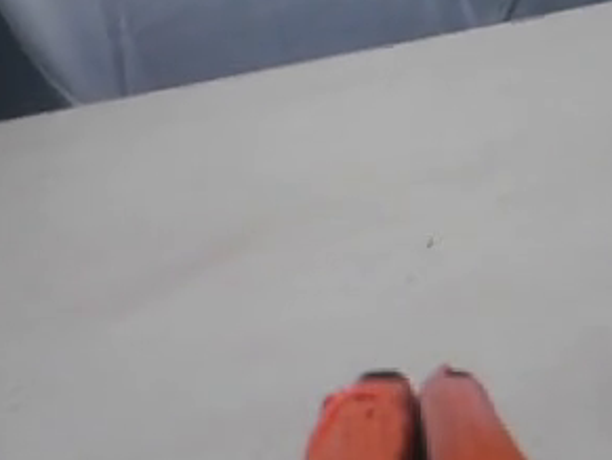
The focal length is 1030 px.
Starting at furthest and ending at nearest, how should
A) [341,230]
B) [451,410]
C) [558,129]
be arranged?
1. [558,129]
2. [341,230]
3. [451,410]

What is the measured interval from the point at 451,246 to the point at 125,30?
15.16 inches

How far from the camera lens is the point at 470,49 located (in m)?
0.658

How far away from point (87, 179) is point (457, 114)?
0.216 m

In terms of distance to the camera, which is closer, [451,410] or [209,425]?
[451,410]

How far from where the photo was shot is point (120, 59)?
0.784m

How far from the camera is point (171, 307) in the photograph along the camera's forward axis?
491mm

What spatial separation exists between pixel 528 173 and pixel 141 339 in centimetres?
20.8

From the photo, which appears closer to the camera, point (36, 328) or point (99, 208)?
point (36, 328)

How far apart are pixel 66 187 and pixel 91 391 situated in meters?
0.184

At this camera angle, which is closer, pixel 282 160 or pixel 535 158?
pixel 535 158

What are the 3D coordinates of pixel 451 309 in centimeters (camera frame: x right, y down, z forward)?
(6.3, 3.5, 44.8)

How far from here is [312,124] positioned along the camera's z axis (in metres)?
0.612

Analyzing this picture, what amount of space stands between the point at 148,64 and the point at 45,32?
76mm

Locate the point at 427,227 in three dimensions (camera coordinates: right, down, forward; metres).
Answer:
(0.059, -0.001, 0.502)

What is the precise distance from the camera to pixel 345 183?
1.809ft

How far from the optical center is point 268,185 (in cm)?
56.5

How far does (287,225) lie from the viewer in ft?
1.733

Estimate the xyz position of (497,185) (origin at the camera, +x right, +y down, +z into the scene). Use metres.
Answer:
(0.097, -0.022, 0.521)

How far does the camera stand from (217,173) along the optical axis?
23.09 inches

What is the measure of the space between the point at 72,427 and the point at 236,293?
95 mm

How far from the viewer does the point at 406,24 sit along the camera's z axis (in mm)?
787

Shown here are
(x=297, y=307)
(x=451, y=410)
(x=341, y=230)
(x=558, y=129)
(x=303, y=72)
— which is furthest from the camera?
(x=303, y=72)
